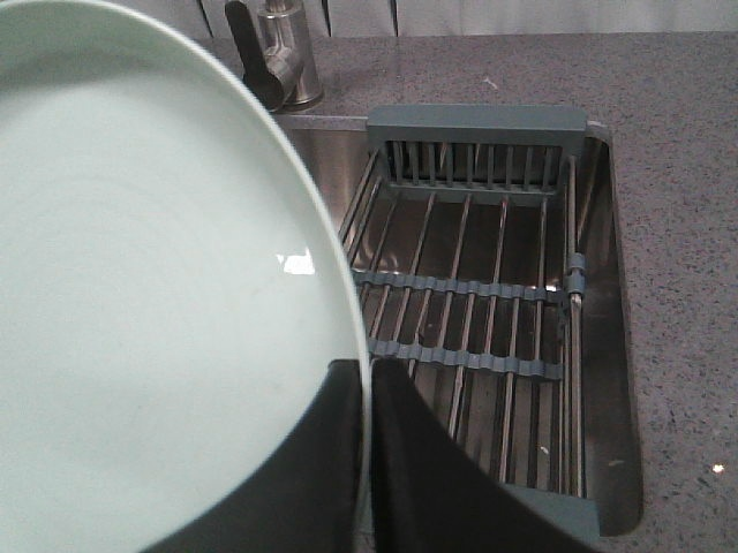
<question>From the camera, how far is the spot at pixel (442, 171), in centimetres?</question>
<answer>approx. 52.5 centimetres</answer>
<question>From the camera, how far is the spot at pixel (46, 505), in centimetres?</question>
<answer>approx. 14.4 centimetres</answer>
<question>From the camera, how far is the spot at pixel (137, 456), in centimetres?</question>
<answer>approx. 14.3 centimetres</answer>
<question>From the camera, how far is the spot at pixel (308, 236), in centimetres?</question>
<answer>approx. 13.7 centimetres</answer>
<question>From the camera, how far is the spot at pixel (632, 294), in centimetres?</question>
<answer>approx. 33.8 centimetres</answer>
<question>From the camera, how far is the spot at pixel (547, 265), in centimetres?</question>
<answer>approx. 41.2 centimetres</answer>
